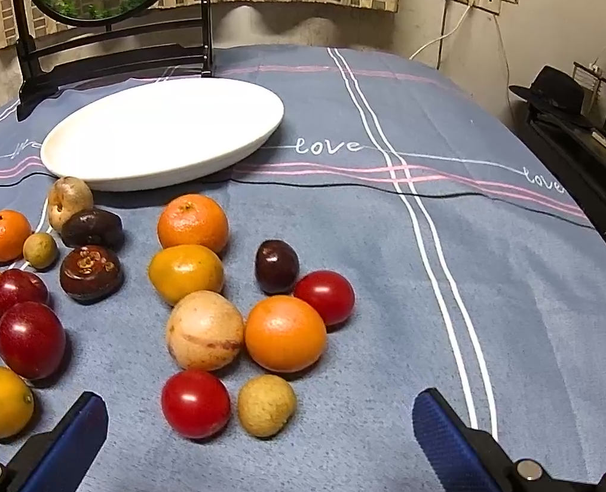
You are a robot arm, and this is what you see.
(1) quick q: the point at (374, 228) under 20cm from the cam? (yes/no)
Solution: no
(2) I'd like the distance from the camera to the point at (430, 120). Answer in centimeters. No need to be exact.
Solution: around 43cm
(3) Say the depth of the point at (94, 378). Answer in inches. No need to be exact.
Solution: around 6in
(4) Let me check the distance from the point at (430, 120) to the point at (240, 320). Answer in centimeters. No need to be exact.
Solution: around 38cm
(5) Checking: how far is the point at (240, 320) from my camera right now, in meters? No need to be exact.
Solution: around 0.17m
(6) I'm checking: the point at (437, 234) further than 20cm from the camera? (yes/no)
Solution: yes
